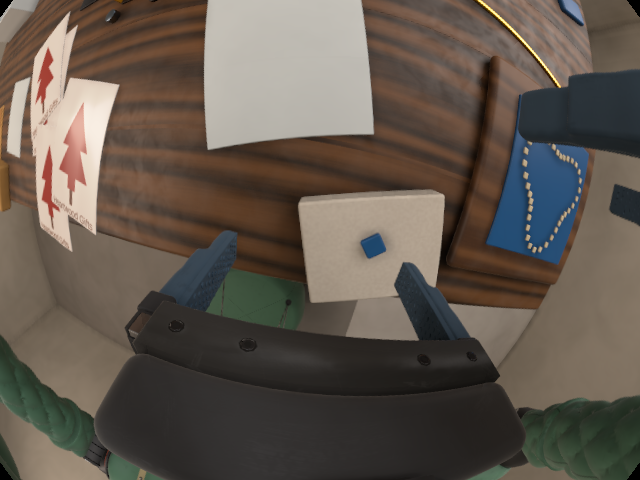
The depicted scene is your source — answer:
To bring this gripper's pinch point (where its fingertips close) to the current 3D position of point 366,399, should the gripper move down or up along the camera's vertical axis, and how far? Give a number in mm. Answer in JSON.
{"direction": "down", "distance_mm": 24}

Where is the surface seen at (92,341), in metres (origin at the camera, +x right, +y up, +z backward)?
(-2.353, -1.050, -1.442)

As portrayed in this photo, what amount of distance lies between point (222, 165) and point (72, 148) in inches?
15.16

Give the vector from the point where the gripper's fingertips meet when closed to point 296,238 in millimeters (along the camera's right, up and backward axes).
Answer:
(-33, 16, -171)

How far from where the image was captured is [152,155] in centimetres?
28.1

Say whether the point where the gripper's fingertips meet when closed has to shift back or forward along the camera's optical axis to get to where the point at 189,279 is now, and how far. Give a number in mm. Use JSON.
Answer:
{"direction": "back", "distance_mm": 63}

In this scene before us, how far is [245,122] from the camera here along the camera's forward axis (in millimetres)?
264

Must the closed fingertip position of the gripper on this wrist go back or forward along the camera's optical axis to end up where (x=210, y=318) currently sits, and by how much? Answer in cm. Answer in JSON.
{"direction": "back", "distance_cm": 9.3}

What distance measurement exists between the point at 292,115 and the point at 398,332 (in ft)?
4.580

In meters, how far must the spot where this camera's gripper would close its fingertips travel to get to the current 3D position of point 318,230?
0.126

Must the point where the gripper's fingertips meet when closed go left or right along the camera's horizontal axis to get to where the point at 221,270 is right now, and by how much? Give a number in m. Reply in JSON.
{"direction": "left", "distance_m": 0.054}

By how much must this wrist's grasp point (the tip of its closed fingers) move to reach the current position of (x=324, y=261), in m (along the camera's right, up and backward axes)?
(0.005, -0.013, -0.138)

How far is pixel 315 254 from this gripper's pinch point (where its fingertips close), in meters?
0.135

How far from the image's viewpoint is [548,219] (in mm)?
267

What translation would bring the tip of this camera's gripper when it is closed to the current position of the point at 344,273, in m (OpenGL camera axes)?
(0.031, -0.029, -0.143)

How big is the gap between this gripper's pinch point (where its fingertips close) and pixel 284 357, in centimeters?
10.0

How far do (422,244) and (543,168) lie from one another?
0.256 m

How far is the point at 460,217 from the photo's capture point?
298 millimetres

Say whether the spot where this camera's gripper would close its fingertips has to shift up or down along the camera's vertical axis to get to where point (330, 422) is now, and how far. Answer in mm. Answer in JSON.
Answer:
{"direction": "down", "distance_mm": 24}

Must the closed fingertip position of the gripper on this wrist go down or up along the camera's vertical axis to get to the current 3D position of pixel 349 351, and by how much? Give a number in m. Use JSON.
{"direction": "down", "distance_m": 0.017}
